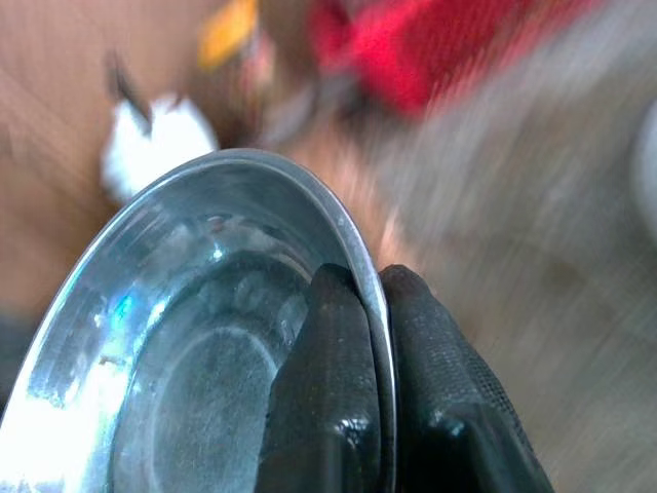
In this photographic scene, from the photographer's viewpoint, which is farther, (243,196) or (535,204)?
(535,204)

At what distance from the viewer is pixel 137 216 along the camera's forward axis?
0.157 m

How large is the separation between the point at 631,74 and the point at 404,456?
0.260 meters

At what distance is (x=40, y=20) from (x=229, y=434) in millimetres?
479

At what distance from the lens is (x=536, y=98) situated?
0.264 metres

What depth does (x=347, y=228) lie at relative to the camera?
0.088 m

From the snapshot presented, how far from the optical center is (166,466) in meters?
0.145

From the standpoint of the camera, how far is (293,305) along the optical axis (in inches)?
5.54

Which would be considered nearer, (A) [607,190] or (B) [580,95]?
(A) [607,190]

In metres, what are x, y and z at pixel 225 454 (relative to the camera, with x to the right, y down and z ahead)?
(-0.033, 0.068, 0.133)

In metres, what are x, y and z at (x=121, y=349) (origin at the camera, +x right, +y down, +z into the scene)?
(-0.084, 0.044, 0.168)

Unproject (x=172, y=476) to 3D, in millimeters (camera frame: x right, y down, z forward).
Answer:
(-53, 80, 142)

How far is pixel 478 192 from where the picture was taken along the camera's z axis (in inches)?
9.32

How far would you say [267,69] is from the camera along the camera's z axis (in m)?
0.386

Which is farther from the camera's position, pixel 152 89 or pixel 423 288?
pixel 152 89

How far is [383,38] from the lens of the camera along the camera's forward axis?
287mm

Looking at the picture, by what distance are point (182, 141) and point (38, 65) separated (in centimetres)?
18.8

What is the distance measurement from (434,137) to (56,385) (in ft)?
0.879

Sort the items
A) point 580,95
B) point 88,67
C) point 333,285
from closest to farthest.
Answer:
point 333,285 → point 580,95 → point 88,67

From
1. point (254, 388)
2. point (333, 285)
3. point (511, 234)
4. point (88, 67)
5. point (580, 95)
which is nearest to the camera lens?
point (333, 285)

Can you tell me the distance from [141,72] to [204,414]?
42.7 centimetres

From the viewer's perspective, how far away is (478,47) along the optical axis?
11.02 inches

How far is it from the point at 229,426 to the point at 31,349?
8.1 centimetres
